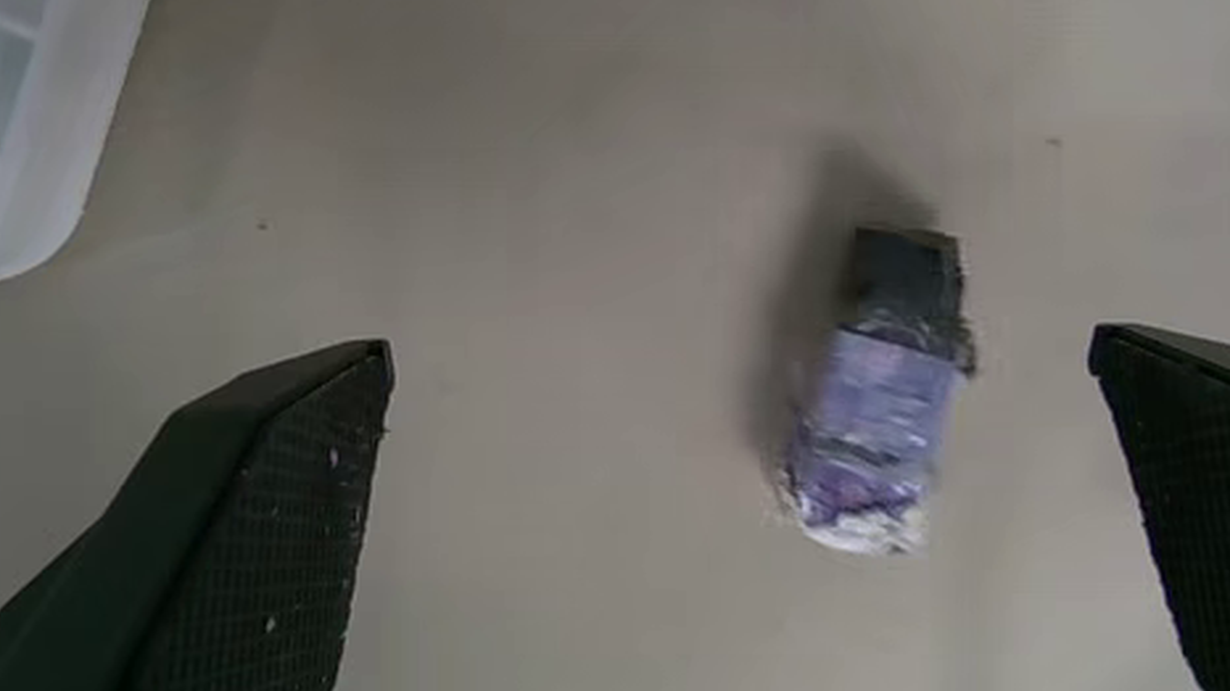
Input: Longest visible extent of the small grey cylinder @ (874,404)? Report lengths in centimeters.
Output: 4.5 cm
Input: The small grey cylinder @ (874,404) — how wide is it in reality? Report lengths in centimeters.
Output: 1.8 cm
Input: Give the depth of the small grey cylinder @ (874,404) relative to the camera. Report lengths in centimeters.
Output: 13.7 cm
